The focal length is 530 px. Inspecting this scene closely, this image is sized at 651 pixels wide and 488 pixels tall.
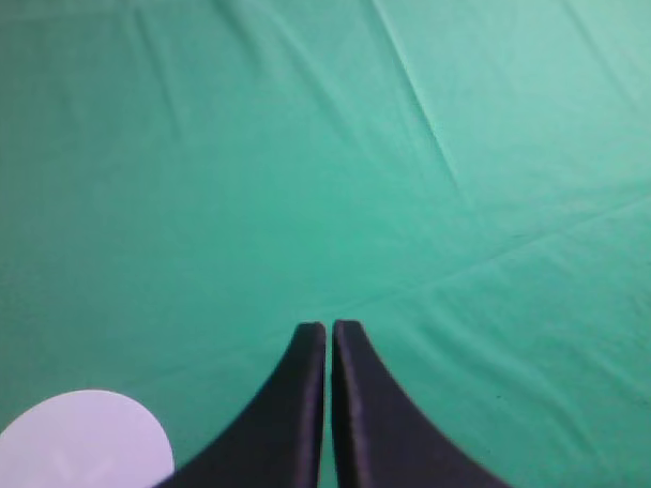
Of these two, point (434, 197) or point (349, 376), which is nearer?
point (349, 376)

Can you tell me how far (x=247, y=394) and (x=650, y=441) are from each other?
325 millimetres

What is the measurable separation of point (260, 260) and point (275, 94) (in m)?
0.15

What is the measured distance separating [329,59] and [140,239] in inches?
9.18

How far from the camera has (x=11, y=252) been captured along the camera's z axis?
0.38m

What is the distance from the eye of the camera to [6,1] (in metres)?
0.44

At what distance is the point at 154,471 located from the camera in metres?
0.36

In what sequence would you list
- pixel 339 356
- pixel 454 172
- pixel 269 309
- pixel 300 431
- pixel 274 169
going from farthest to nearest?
pixel 454 172, pixel 274 169, pixel 269 309, pixel 339 356, pixel 300 431

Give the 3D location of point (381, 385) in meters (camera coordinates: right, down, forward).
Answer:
(0.009, 0.024, 0.090)

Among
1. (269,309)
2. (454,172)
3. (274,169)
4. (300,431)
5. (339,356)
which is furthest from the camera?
(454,172)

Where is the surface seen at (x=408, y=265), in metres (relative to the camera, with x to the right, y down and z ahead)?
(0.069, 0.018, 0.439)

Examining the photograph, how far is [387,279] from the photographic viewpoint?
0.43 meters

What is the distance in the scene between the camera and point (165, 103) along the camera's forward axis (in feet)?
1.44

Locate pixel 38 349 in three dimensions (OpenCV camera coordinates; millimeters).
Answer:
(-198, 73, 369)

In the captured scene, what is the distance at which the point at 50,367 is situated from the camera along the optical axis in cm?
36.8

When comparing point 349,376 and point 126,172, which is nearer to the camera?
point 349,376

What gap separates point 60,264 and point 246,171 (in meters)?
0.16

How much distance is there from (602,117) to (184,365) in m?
0.45

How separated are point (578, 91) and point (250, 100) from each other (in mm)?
325

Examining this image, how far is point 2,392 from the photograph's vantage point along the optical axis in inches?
14.08

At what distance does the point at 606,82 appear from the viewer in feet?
1.74

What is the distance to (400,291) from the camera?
431 millimetres

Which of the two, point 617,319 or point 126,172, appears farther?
point 617,319
